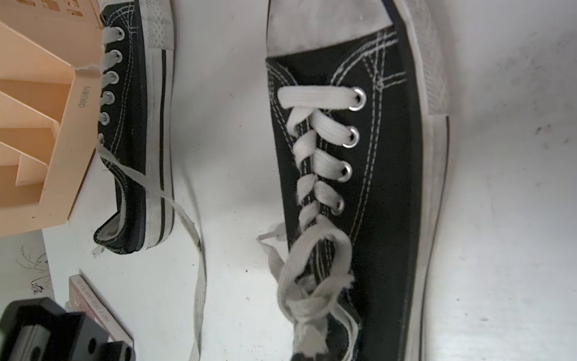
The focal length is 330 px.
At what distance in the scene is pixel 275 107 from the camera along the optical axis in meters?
0.18

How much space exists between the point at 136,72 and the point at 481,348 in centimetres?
29.7

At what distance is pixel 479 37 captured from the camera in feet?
0.45

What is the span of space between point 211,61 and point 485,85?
7.68 inches

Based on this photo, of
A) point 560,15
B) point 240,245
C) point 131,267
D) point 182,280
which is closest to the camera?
point 560,15

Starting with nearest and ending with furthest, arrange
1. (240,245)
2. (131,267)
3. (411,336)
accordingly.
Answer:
(411,336) → (240,245) → (131,267)

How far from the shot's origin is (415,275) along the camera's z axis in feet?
0.48

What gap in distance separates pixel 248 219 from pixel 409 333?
0.449 feet

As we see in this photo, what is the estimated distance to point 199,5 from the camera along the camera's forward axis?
0.862 feet

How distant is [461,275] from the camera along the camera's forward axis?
153 mm

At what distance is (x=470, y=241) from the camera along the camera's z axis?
0.15 meters

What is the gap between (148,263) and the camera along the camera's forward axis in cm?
37.6

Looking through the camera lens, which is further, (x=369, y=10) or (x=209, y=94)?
(x=209, y=94)

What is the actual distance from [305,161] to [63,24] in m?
0.34

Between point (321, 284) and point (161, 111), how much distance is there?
22.2 cm

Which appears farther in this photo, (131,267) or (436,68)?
(131,267)

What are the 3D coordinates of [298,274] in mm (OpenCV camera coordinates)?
(5, 39, 146)

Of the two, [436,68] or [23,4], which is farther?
[23,4]

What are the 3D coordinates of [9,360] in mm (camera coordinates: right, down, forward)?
(-95, 57, 118)

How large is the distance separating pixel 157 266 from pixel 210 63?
0.700ft

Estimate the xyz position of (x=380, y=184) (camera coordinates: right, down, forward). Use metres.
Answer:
(0.042, 0.002, 0.148)

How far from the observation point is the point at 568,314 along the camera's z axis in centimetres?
12.7

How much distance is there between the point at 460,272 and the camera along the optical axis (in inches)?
6.00
